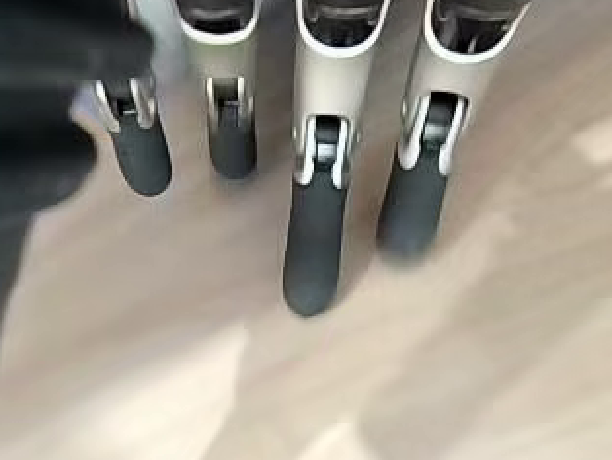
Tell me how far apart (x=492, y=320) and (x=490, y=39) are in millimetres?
67

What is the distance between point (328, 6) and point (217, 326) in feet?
0.319

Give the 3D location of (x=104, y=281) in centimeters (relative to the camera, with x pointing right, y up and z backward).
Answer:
(-7.0, -1.8, -20.7)

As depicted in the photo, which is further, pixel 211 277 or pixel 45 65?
pixel 211 277

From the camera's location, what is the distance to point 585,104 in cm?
18.0

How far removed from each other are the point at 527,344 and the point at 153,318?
0.108 meters

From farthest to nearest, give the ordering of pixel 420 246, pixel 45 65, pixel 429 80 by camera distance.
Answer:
pixel 420 246
pixel 429 80
pixel 45 65

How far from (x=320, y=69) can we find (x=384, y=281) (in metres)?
0.062

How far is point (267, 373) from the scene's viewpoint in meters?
0.169

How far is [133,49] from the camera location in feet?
0.210

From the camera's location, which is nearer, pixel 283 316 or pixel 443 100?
pixel 443 100

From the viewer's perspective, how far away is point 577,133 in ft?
0.578

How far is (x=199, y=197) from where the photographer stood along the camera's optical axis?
20.9 cm

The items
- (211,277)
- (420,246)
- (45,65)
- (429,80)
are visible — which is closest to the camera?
(45,65)

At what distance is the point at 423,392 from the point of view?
154 mm

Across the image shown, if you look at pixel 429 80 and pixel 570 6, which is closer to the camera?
pixel 429 80

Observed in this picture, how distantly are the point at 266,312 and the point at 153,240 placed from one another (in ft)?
0.178

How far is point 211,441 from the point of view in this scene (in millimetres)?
164

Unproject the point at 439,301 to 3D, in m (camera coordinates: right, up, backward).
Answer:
(0.033, -0.019, -0.164)

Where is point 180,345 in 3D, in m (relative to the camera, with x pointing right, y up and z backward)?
(-0.038, -0.036, -0.183)

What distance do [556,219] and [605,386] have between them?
43mm

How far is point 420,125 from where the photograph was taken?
0.144 meters

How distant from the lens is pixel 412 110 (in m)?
0.145
